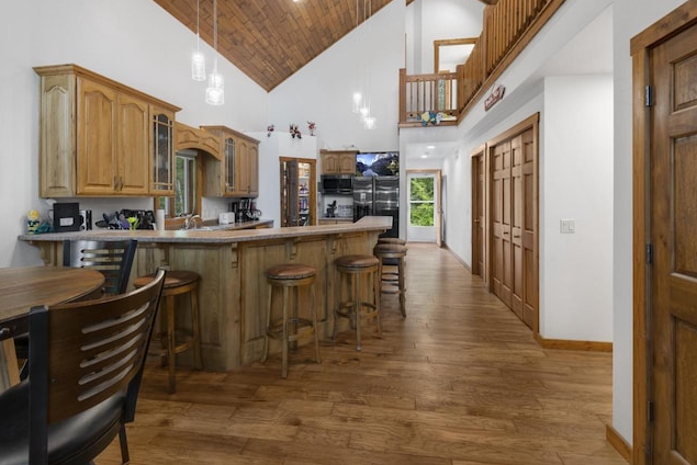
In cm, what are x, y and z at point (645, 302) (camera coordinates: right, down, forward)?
(139, 33, 167)

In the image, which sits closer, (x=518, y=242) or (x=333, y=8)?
(x=518, y=242)

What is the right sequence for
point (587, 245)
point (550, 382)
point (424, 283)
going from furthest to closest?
point (424, 283) > point (587, 245) > point (550, 382)

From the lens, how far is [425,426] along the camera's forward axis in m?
2.05

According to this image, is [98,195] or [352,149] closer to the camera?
[98,195]

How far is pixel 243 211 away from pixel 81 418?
18.7 feet

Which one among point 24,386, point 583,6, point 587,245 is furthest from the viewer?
point 587,245

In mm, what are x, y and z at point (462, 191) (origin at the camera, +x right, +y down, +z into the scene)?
(2288, -825, 7127)

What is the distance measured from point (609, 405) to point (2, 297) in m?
3.20

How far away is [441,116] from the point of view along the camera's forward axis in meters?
6.11

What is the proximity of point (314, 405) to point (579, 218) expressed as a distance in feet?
8.80

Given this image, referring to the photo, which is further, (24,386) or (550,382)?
(550,382)

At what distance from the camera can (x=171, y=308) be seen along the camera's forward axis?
2.44 meters

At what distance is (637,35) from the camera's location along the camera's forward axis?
1684 millimetres

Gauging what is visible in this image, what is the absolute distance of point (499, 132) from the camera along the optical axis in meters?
4.55

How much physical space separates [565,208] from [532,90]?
3.78 ft

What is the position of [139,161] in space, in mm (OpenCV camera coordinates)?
(-2165, -735, 3685)

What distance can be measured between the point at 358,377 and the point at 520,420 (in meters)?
1.08

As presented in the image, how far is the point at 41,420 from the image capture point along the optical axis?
787 mm

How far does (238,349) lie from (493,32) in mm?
4259

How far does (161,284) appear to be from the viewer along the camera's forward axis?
117 centimetres

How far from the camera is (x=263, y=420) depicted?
6.91 ft

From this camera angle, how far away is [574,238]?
3121 millimetres
